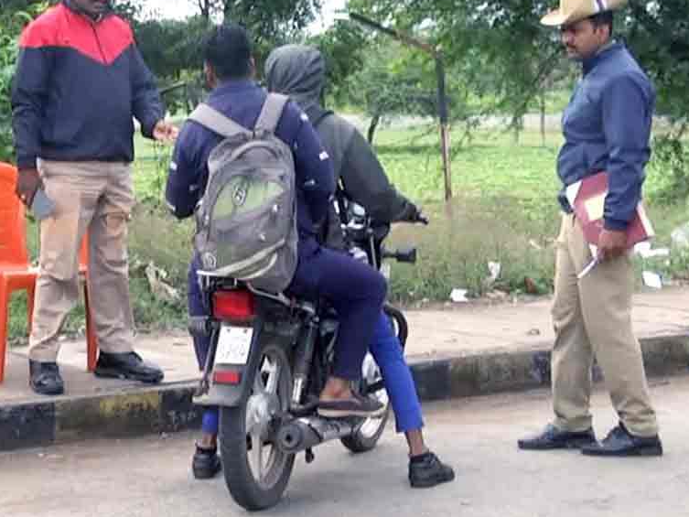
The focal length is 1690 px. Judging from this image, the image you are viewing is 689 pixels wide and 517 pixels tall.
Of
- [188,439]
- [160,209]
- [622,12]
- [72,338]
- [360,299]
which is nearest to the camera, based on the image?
[360,299]

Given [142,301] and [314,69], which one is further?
[142,301]

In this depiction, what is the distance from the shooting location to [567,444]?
6955 mm

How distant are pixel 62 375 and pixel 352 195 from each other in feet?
6.47

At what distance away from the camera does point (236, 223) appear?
5566 millimetres

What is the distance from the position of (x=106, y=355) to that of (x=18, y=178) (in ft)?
3.09

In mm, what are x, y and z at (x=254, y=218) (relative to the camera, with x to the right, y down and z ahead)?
(-294, -132, 5553)

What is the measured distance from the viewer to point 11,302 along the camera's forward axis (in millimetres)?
8984

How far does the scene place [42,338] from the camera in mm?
7143

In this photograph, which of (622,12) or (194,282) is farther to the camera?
(622,12)

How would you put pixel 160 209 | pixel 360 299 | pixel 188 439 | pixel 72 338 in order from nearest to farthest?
pixel 360 299
pixel 188 439
pixel 72 338
pixel 160 209

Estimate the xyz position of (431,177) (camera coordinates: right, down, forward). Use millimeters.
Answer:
(1125, -1042, 21855)

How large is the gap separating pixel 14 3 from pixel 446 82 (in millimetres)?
7105

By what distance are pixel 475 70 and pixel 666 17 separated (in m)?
2.75

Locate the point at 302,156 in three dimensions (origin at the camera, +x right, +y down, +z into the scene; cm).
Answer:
(-14, -35, 582)

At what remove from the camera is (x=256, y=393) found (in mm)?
5731

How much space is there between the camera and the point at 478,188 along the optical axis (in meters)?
23.1

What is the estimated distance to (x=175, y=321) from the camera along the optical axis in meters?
9.14

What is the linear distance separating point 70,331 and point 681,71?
8.96 metres

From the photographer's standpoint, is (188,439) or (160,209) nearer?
(188,439)

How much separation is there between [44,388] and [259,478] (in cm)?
163

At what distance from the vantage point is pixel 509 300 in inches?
414

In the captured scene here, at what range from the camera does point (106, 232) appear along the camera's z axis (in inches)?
287
